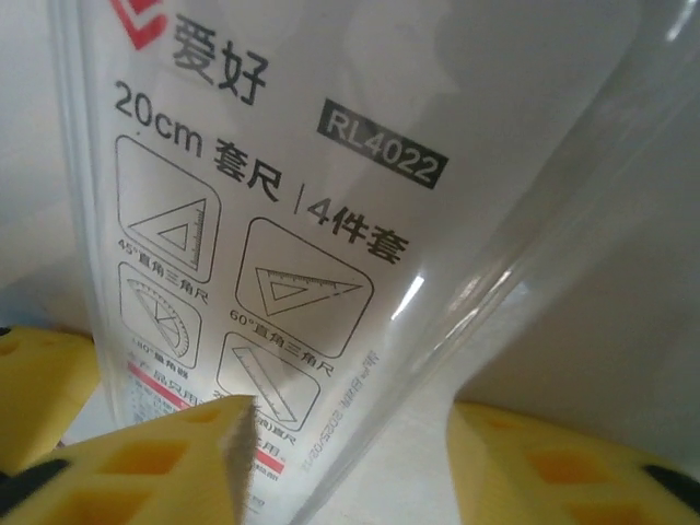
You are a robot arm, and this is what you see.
> Please determine whether point 632,326 is closer to the camera than point 48,302.
yes
> What's the depth to the packet at 253,209?
around 7.9cm
> Report the depth value at point 79,267.
around 12.2cm
> the camera and point 129,121 more than 5cm apart?
yes
> Seen from the camera, which is farther off, point 119,275 or point 159,419?
point 119,275
> What's the depth to point 470,326?
around 7.3cm
